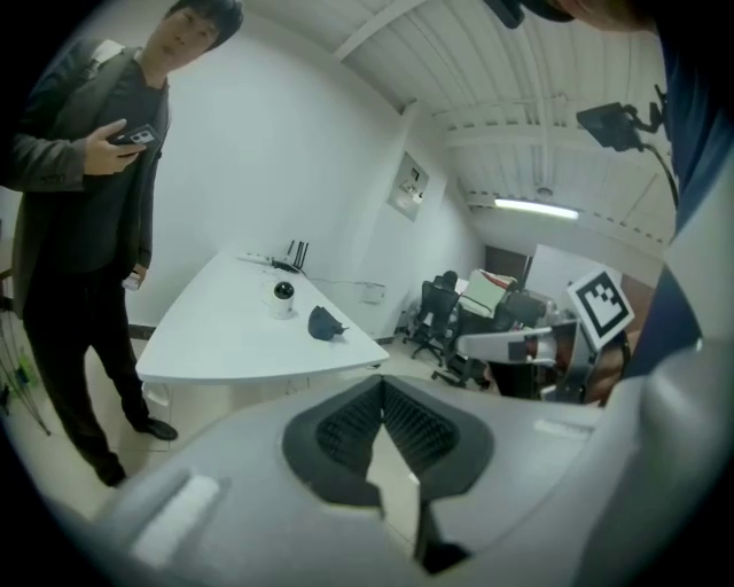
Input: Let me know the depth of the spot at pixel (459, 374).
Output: 1.2 m
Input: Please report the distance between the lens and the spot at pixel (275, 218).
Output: 1.1 m
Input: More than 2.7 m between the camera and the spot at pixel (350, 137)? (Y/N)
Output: N
